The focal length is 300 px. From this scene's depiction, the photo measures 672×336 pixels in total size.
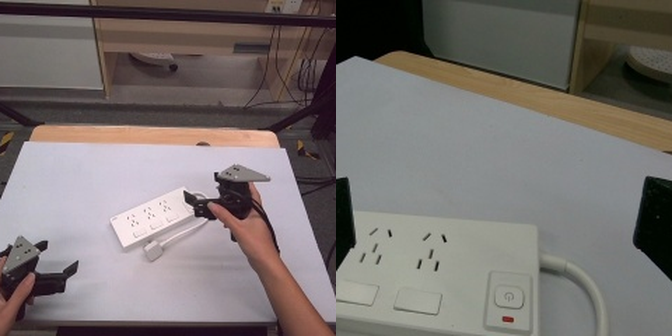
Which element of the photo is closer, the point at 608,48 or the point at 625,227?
the point at 625,227

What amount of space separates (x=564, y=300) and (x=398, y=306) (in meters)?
0.114

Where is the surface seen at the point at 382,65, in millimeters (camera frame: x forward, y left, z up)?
(518, 215, 184)

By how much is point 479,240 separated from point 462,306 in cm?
5.0

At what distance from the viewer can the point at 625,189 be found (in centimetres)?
29.6

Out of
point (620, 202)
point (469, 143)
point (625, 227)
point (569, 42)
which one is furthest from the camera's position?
point (569, 42)

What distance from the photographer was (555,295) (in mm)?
220

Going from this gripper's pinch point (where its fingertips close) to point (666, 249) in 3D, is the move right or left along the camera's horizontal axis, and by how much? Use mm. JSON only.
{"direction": "right", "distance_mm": 50}

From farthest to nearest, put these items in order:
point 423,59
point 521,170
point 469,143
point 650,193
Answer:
point 423,59 > point 469,143 > point 521,170 > point 650,193

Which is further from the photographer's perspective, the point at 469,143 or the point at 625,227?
the point at 469,143

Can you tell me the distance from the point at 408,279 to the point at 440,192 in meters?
0.105

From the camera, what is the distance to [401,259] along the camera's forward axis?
0.689 ft

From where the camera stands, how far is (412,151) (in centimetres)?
33.7

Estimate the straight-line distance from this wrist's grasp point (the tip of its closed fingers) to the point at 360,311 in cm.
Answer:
13.9

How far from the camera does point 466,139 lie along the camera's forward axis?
0.354 m

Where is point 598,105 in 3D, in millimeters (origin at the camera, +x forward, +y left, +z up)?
(443, -130, 87)

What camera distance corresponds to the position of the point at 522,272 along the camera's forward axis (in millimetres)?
206

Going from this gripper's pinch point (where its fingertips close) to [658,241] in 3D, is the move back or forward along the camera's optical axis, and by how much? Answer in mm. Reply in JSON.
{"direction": "back", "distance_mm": 20}

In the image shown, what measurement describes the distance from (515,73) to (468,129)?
123.3cm

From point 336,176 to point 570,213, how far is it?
0.791 feet

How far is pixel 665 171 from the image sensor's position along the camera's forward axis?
0.315 metres

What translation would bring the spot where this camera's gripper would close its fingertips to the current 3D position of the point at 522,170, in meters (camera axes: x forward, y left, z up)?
(0.203, -0.023, 0.006)

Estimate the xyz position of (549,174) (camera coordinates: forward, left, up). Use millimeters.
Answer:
(311, -44, -6)

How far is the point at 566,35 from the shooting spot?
1.336 meters

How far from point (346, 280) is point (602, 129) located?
331mm

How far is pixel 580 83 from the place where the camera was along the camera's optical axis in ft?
5.020

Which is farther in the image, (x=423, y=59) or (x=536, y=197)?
(x=423, y=59)
